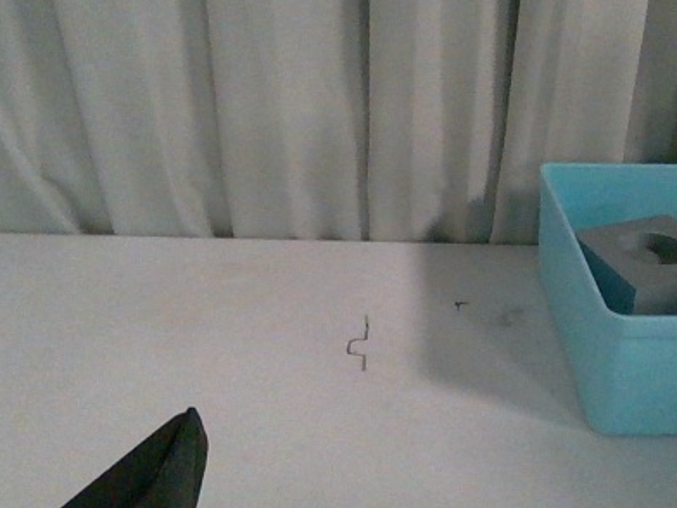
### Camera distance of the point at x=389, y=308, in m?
0.59 meters

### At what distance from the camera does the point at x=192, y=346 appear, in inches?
22 inches

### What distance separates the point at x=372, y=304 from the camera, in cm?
59 centimeters

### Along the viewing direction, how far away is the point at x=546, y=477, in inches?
17 inches

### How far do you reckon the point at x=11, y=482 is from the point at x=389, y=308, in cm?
30 centimeters

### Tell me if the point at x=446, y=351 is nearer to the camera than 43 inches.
yes

